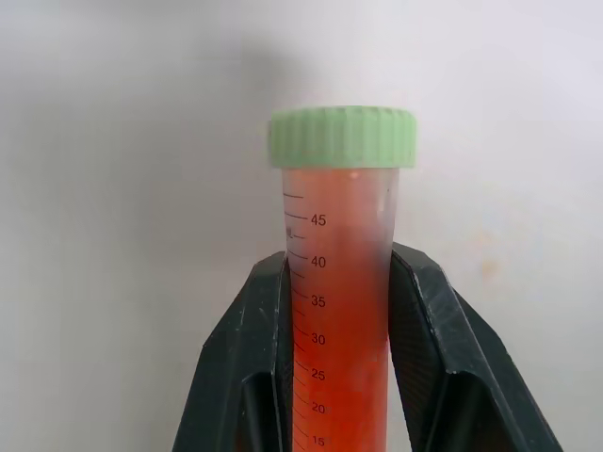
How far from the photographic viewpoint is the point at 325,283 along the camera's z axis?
8.1 cm

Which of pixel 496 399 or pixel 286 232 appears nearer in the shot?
pixel 496 399

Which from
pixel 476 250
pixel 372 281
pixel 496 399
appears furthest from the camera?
pixel 476 250

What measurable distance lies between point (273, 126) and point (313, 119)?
0.037 feet

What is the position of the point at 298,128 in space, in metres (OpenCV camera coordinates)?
(-0.001, -0.019, 0.072)

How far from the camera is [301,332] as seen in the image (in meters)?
0.09

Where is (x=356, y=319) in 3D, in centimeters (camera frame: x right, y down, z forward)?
(1.2, 2.1, 8.2)

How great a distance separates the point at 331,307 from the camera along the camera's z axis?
8.2 cm

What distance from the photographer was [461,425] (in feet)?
0.20

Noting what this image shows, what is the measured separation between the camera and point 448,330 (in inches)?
2.47

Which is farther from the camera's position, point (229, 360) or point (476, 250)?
point (476, 250)

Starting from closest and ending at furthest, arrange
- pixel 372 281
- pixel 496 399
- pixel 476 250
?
pixel 496 399 < pixel 372 281 < pixel 476 250

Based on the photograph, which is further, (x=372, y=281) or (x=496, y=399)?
(x=372, y=281)

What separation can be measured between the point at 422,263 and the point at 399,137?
0.03 m

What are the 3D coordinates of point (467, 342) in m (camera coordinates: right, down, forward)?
(0.028, 0.019, 0.061)

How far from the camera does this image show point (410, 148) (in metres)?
0.08

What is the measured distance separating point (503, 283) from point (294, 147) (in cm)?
12.5

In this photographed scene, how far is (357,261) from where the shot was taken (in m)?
0.08

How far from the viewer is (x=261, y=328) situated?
0.07m

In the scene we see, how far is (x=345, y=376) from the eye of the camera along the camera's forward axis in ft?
0.28

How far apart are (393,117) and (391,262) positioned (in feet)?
0.11

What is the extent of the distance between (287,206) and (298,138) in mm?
17
